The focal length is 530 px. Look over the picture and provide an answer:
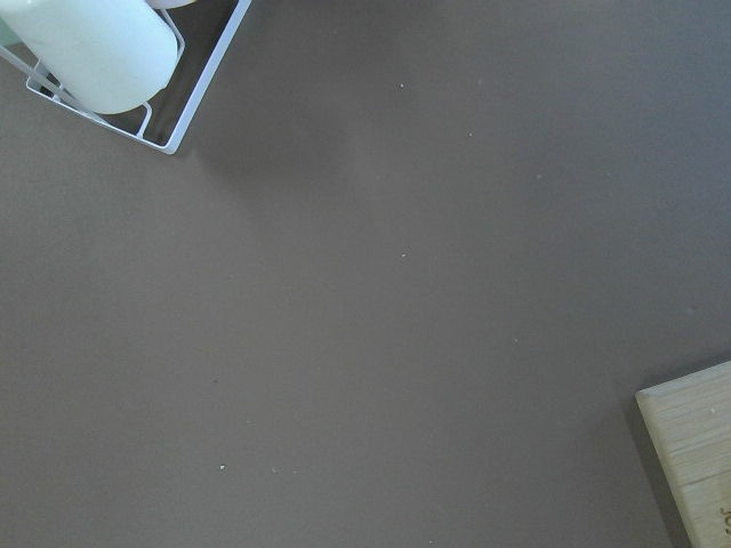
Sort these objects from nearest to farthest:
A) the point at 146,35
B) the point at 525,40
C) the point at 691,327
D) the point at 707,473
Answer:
the point at 146,35, the point at 707,473, the point at 691,327, the point at 525,40

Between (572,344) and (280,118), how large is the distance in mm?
278

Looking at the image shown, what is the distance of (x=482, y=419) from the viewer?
0.38 metres

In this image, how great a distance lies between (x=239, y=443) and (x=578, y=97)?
36.1 cm

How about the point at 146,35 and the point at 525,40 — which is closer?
the point at 146,35

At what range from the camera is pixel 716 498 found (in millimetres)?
348

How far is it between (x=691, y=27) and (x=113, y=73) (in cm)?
41.1

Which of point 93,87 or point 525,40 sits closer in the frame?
point 93,87

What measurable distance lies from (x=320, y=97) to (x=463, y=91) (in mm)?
110

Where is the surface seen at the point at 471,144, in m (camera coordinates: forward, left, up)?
(0.402, -0.080, 0.101)

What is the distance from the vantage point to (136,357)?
1.317 ft

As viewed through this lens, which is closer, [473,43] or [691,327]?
[691,327]

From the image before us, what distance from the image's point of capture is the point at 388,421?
0.38 meters

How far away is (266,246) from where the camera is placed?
404 mm

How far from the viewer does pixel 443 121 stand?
0.41 m

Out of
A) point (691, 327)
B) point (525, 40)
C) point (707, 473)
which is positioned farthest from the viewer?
point (525, 40)

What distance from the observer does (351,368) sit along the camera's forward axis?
390 millimetres

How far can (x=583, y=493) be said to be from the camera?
0.37 m

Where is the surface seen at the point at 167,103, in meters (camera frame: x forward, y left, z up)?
(0.418, 0.157, 0.137)

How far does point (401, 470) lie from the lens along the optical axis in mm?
379

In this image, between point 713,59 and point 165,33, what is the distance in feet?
1.28

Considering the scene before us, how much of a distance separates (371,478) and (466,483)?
2.64 inches

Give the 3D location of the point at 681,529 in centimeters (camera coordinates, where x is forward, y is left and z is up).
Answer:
(36.3, -21.7, -17.3)
